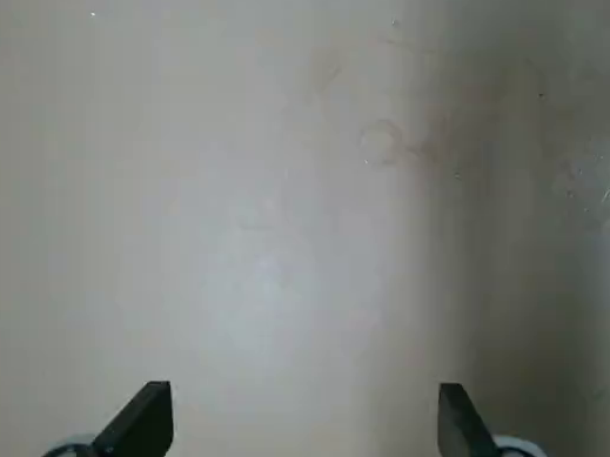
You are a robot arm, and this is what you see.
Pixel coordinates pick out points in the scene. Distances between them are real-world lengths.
Q1. Work out how far the spot at <572, 52> is from the spot at <250, 219>.
A1. 436 mm

Q2. what's the real distance the spot at <440, 56> to the spot at <128, 408>
A2. 529 mm

Q3. Using depth, how far is the spot at <287, 88> from the spot at <129, 207>?
A3. 255 mm

Q4. quick check: the spot at <440, 56> or the spot at <128, 408> closer to cam?
A4. The spot at <128, 408>

Q5. The spot at <572, 52> — depth?
A5. 519 mm

